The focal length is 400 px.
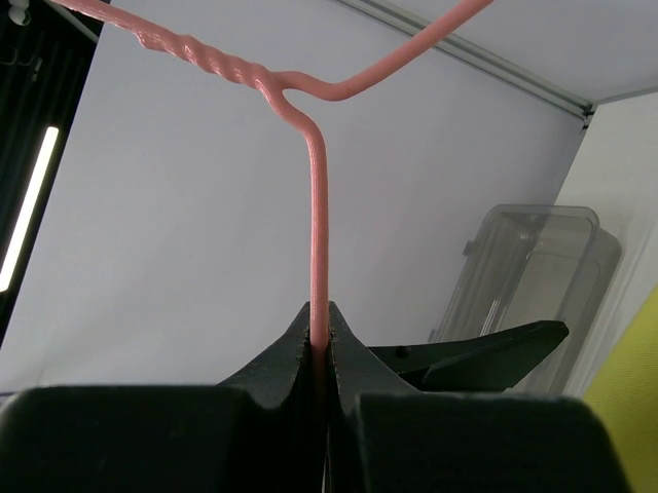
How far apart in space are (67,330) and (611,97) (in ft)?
3.817

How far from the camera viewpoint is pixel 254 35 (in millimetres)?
757

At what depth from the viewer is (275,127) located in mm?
790

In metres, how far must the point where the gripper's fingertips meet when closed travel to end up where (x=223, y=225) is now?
0.693

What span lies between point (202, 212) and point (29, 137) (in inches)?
89.80

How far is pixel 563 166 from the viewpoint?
2.872 ft

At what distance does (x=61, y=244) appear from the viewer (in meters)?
0.775

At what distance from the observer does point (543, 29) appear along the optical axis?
2.141ft

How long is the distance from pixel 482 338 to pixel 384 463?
18.4cm

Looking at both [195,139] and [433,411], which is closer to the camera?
[433,411]

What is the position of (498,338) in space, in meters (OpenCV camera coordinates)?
(0.081, 0.042, 0.192)

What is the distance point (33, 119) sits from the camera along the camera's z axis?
2384mm

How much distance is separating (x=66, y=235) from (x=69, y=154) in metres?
0.155

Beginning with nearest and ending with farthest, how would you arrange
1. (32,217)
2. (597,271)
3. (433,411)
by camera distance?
(433,411), (597,271), (32,217)

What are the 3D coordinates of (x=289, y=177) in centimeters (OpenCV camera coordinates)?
(-7.9, -14.6, 80.8)

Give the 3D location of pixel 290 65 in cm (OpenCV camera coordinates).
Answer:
(-7.4, -35.7, 77.5)

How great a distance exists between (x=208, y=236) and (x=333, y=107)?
0.359 metres

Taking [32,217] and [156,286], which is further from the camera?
[32,217]

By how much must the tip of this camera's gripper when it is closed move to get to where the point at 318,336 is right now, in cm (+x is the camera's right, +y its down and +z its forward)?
(0.1, 0.3, -4.2)

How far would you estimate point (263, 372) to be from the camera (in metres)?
0.082

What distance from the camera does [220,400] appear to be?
0.033 m

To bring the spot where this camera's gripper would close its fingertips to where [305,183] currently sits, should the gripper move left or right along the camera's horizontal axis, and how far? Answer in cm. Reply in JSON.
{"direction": "left", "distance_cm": 4.3}

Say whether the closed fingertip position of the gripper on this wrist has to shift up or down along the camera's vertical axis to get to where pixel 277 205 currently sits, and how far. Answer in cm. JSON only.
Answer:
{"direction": "up", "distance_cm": 10.9}

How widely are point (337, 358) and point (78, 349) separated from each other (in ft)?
2.958

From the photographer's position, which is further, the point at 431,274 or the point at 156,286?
the point at 431,274

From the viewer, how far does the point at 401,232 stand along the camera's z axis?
2.817 feet

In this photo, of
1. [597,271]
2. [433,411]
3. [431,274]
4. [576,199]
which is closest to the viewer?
[433,411]
